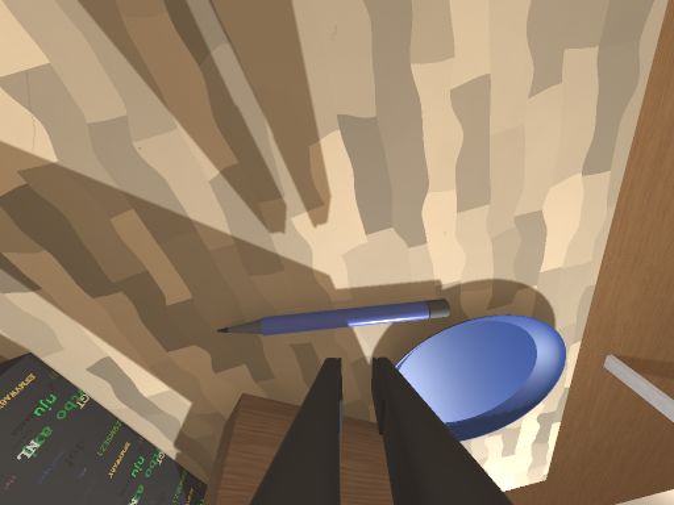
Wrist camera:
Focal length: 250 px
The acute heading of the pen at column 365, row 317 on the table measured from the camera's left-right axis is 2 deg.
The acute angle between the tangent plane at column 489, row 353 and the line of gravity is 90 deg.
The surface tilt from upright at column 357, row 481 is 0 deg.
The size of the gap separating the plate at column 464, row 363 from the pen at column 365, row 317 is 0.7 centimetres.
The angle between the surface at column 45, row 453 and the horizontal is 90 deg.
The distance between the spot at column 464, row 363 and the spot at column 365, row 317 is 9.5 centimetres.
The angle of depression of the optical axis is 63 deg.
